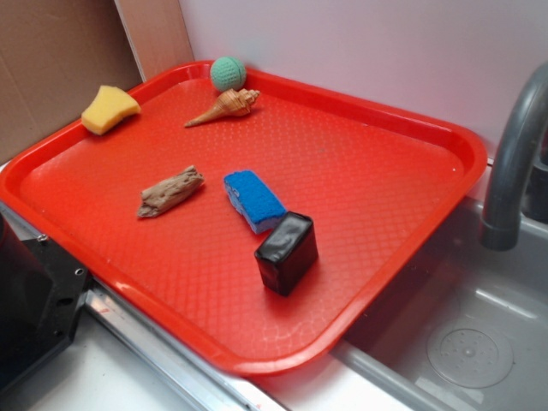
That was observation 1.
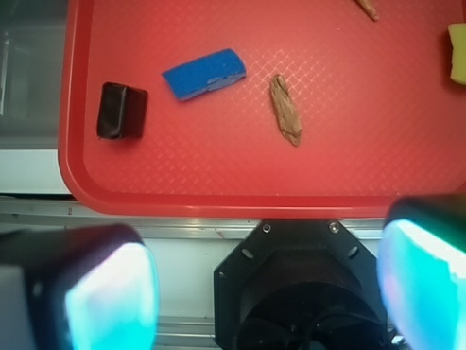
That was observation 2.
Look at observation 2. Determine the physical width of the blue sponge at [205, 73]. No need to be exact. 32 mm
